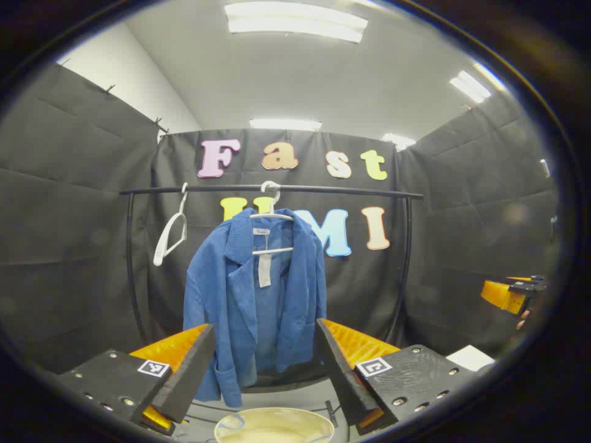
**Question:** In the actual world, pixel column 363, row 272 is how far from the black rail at column 281, row 187 (cm)? Just the number.
**Answer:** 90.2

**Question:** Could you work out the distance between pixel column 353, row 269 and pixel column 338, row 214 (cm)? Just the number.
**Answer:** 38.8

**Question:** Give me the depth of the black rail at column 281, row 187. (in cm) Just the number.
**Answer:** 48.9

**Question:** Q: distance between pixel column 185, row 335 and pixel column 151, row 279 (cm)? Just the number.
**Answer:** 115.2

**Question:** How far away from the viewer does pixel column 353, row 269 sit (cm)? Just the number.
**Answer:** 111.5

**Question:** Depth estimate for pixel column 338, row 214, please. (in cm) Just the number.
**Answer:** 117.7

